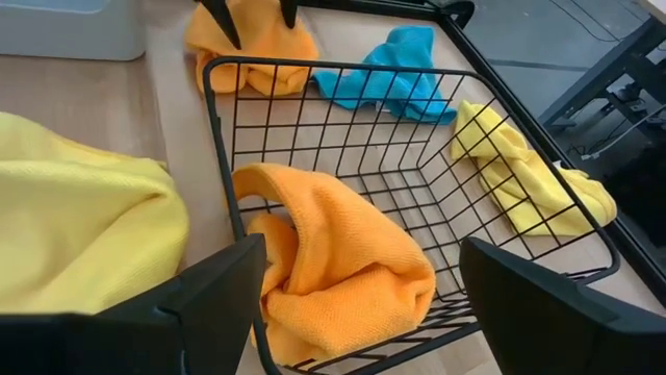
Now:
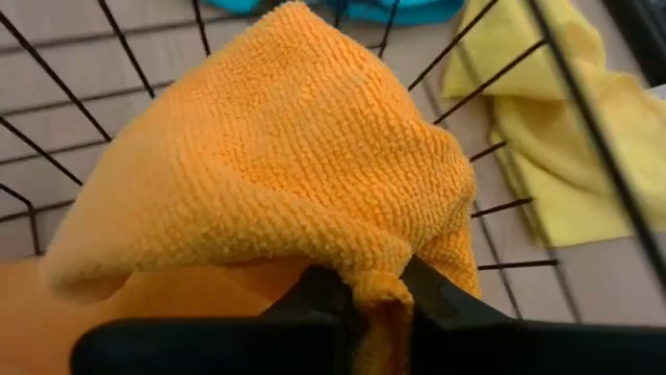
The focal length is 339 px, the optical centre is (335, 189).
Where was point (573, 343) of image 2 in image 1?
on the gripper
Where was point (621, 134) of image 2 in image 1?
[542, 178]
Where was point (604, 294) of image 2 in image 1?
[552, 264]
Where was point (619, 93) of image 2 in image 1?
[537, 161]
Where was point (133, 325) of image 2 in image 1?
on the gripper
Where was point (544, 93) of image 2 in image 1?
[503, 155]
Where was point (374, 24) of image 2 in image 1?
[412, 122]
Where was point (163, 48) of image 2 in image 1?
[313, 120]
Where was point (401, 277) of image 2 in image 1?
on the gripper
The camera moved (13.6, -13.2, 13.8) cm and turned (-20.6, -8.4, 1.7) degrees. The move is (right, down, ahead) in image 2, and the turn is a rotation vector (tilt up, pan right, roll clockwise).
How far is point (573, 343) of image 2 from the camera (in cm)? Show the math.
In image 1: it moves with the camera, so can't triangulate
Estimated depth ≈ 3.6 cm
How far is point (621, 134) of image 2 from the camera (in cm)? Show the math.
In image 1: (542, 178)
Lens distortion: small
Without the rotation = (542, 178) rotated by (20.6, 8.4, -1.7) degrees = (639, 31)
Shift in y = 31 - 134 = -103 px
Pixels from centre = 31 - 189 = -158 px
Depth = (focal length * move down - pixels from centre * move ahead) / shift = (339 * (-13.2) - (-158) * 13.8) / (-103) = (-4474.8 - (-2180.4)) / (-103) = -2294.4 / (-103) = 22.3 cm
